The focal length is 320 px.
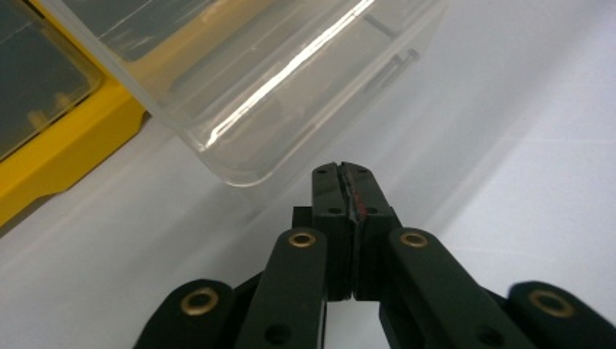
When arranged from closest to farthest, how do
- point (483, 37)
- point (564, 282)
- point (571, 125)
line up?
point (564, 282)
point (571, 125)
point (483, 37)

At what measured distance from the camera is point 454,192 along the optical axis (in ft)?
0.502

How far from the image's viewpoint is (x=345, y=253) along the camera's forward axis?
0.257 ft

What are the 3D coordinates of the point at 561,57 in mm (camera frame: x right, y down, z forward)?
(142, -66, 176)

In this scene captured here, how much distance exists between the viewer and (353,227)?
0.081 m

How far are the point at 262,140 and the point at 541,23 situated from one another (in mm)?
177

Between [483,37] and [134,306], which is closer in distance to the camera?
[134,306]

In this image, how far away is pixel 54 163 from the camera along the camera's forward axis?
0.150m

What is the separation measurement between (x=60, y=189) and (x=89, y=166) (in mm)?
18

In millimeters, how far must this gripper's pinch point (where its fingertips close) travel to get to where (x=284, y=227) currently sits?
48

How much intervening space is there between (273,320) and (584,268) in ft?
0.509

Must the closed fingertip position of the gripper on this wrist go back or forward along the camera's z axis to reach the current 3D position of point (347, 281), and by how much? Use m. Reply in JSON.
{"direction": "back", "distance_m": 0.033}

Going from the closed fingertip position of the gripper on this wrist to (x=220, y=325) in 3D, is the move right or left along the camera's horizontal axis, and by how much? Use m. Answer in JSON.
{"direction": "left", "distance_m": 0.024}

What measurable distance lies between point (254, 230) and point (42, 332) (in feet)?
0.345

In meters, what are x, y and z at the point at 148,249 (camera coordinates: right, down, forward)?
(-0.078, 0.036, 0.153)

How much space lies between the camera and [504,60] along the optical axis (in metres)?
0.178

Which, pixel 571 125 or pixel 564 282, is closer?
pixel 564 282

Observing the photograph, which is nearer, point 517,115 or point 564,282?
point 564,282

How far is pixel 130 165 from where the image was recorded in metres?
0.170

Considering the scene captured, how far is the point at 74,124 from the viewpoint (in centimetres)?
15.2

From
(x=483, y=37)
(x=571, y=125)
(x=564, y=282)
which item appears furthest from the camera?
(x=483, y=37)

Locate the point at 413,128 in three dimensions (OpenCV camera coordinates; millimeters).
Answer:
(55, -24, 167)

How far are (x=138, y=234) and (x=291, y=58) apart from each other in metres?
0.127

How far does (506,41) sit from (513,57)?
1.2 cm

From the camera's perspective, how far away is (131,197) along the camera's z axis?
16.3 centimetres

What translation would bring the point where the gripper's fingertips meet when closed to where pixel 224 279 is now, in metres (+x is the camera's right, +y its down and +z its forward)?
(-0.048, 0.041, 0.032)

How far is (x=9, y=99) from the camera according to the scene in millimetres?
134
